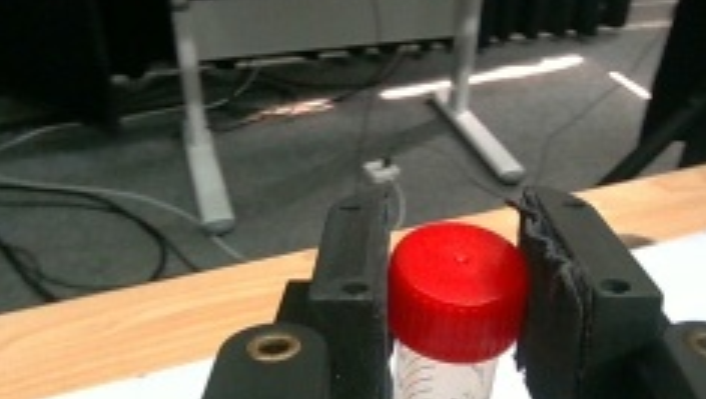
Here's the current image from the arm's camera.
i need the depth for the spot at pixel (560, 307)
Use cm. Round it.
roughly 8 centimetres
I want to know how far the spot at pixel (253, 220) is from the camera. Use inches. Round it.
roughly 59 inches
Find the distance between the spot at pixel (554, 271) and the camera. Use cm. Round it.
roughly 8 centimetres
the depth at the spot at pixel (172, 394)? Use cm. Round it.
roughly 34 centimetres
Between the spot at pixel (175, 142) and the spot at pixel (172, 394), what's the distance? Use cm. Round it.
roughly 153 centimetres
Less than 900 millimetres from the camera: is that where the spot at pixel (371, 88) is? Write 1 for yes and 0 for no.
0
